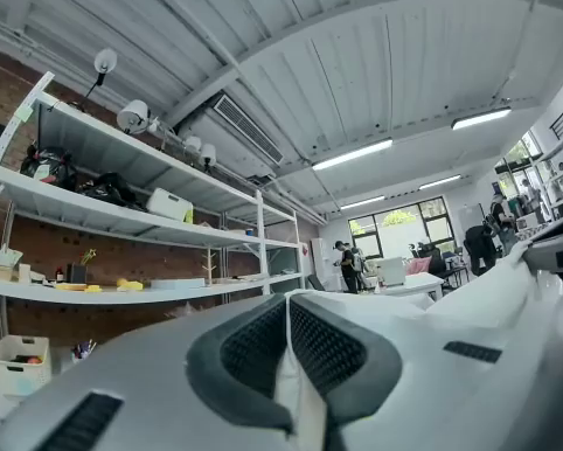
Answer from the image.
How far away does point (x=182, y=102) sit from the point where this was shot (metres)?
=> 1.419 m.
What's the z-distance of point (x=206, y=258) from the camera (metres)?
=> 1.885 m.
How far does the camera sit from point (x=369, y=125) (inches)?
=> 83.5 in.
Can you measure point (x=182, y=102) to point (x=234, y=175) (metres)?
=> 1.152 m.
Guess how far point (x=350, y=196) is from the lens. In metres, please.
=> 4.137 m.
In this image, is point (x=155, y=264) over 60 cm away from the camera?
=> Yes.
